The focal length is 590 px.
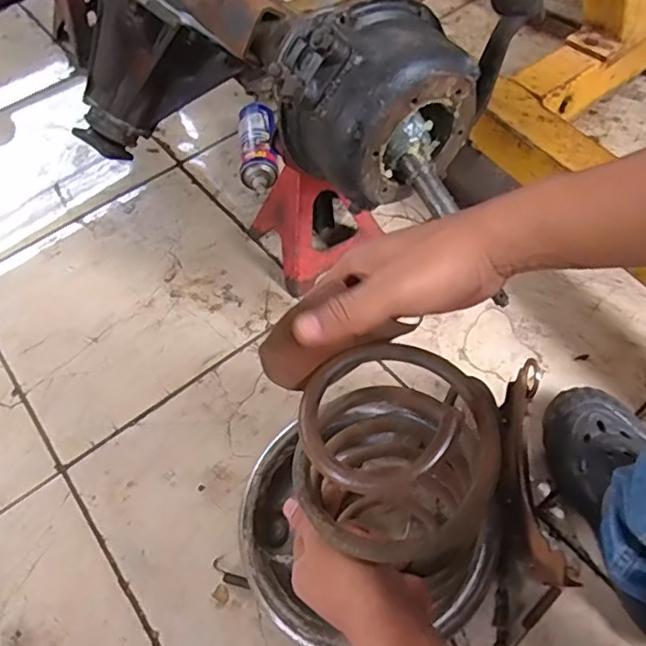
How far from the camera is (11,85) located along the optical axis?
4.002 feet

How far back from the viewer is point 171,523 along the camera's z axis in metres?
0.689

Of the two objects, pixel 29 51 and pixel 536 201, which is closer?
pixel 536 201

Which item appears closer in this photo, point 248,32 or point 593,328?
point 248,32

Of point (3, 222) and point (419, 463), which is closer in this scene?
point (419, 463)

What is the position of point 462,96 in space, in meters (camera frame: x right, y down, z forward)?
(0.134, -0.217, 0.562)

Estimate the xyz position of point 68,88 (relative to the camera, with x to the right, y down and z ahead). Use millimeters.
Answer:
(-518, -476, 1192)

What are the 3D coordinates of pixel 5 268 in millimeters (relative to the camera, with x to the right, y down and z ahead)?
(-508, -87, 937)

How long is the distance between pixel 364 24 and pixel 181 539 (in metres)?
0.580

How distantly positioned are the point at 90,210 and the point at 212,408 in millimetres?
443

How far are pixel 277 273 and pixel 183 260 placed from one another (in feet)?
0.505

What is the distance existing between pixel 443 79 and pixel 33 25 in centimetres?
119.5

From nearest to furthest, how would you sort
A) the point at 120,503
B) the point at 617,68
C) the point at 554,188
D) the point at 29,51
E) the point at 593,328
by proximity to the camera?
the point at 554,188 < the point at 120,503 < the point at 593,328 < the point at 617,68 < the point at 29,51

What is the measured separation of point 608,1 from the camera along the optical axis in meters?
0.823

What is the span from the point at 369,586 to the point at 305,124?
0.414 m

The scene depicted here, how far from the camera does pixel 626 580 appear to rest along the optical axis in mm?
533

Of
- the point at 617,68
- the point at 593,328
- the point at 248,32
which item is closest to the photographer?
the point at 248,32

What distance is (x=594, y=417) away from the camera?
666mm

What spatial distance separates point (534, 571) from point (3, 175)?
106.3 cm

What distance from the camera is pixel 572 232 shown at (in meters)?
0.310

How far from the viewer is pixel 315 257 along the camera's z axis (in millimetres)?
843

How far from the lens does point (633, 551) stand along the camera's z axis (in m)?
0.524

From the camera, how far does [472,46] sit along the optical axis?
1.252m
